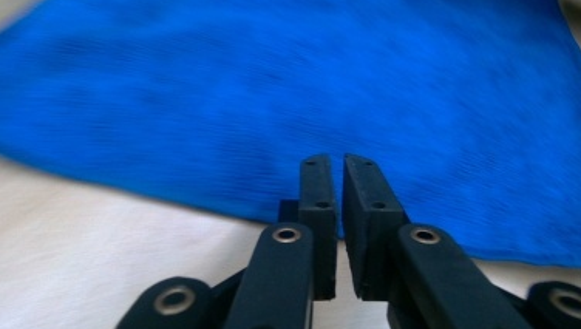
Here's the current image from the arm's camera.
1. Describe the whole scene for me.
A bright blue cloth lies spread over a pale surface and fills much of the view. A black gripper with two fingers reaches in from the bottom, with its tips close together near the cloth's edge. The picture is somewhat blurry.
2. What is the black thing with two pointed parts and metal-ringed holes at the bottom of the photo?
It is a two-fingered gripper.
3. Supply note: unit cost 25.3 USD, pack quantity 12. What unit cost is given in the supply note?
The unit cost is 25.3 USD.
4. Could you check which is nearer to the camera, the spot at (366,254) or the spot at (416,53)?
the spot at (366,254)
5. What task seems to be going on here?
Handling a blue cloth, perhaps grasping its edge
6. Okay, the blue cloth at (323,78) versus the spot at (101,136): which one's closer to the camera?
the spot at (101,136)
